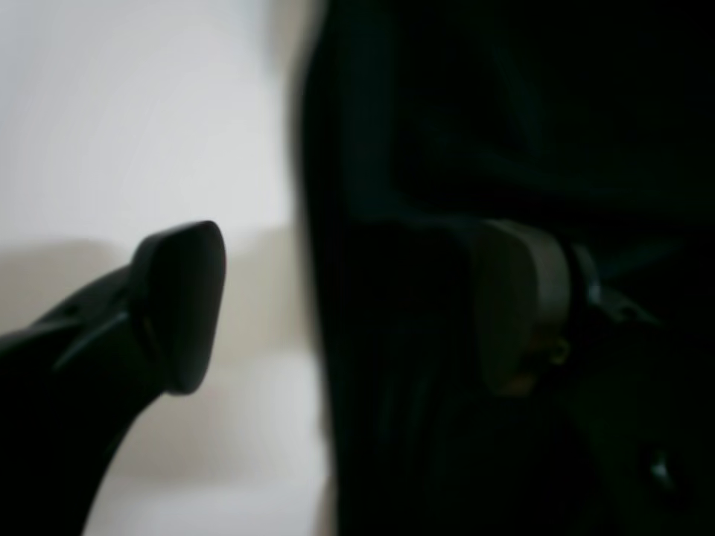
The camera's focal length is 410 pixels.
Estimate how far from the lens pixel <178, 202> is. Reply in plain English.
=> Relative to the camera, pixel <178, 202> sits at a depth of 159 millimeters.
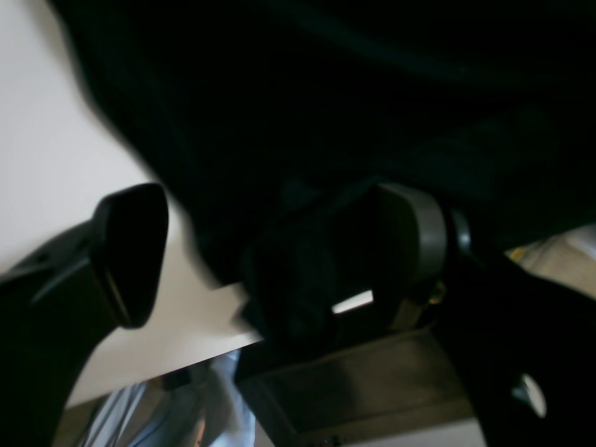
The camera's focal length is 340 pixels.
Estimate how far from the lens pixel <246, 394> is. Reply in plain English.
=> Relative to the camera, pixel <246, 394> sits at a depth of 619 millimeters.
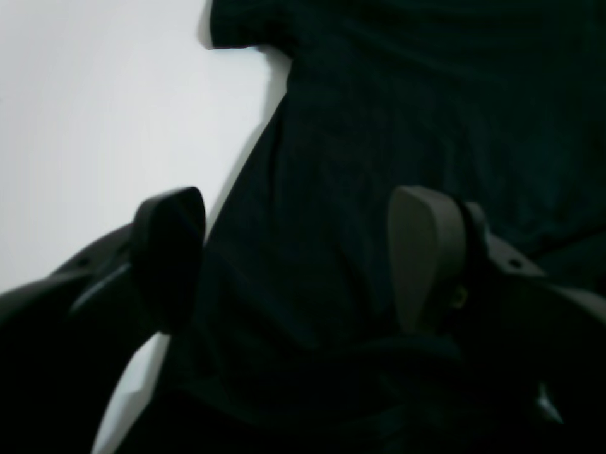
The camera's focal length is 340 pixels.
Estimate how far from the lens pixel <170, 362> is. Reply in plain English.
=> Relative to the camera, pixel <170, 362> sits at a depth of 198 millimeters.
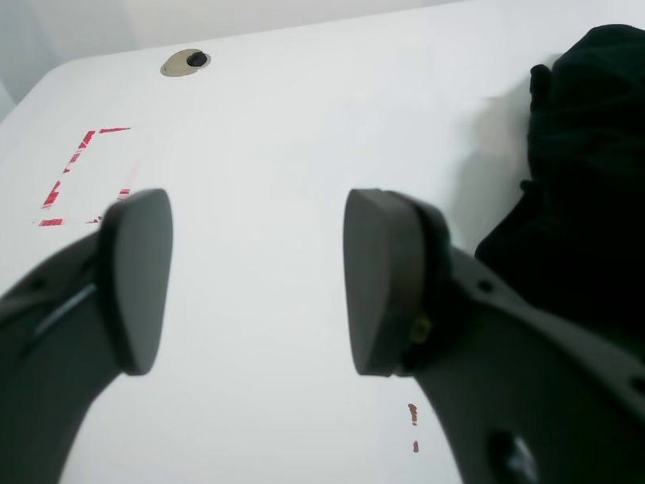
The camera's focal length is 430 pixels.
Estimate how far from the lens pixel <163, 60> is. Reply in plain English.
=> Relative to the camera, pixel <163, 60> sits at a depth of 591 millimeters.
